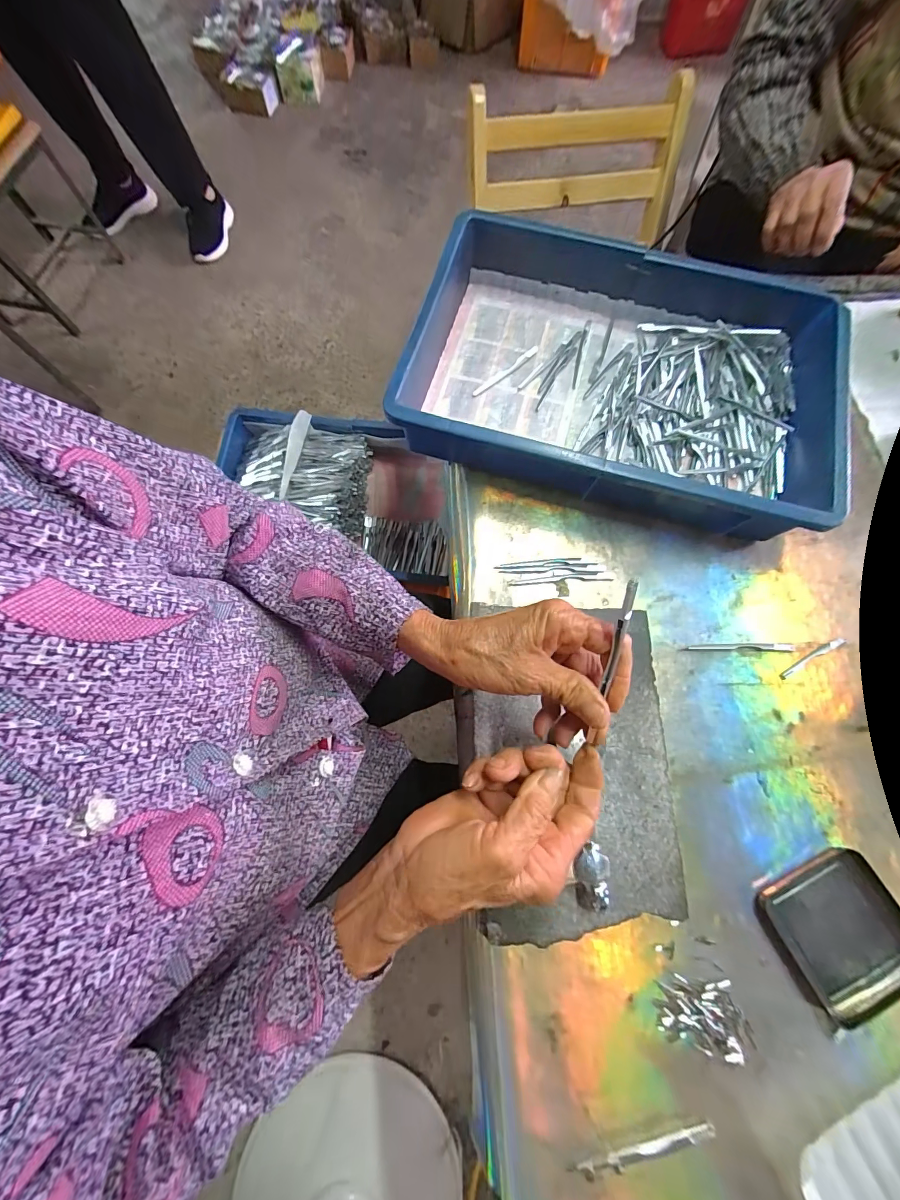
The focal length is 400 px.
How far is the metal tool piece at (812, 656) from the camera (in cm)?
39.6
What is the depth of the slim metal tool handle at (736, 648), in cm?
39.5
